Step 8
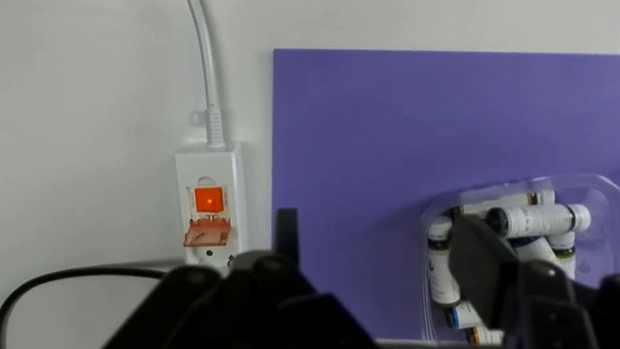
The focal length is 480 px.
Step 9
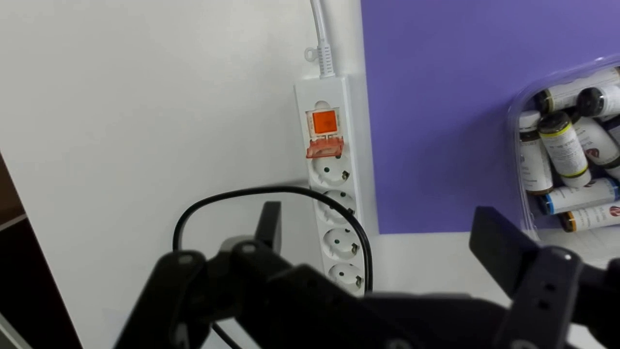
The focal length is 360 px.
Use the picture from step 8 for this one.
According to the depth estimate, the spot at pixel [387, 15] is 379mm from the camera.
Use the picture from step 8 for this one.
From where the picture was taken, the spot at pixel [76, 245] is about 428mm away.
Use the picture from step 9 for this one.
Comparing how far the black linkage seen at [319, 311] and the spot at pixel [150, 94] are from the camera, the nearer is the black linkage seen at [319, 311].
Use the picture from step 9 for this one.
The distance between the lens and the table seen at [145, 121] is 415mm.
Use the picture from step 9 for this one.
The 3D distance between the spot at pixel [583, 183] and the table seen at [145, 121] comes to 459mm.
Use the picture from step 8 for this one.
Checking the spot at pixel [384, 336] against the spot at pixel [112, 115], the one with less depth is the spot at pixel [112, 115].
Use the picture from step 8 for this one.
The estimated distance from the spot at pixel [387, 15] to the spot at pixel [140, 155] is 231mm.
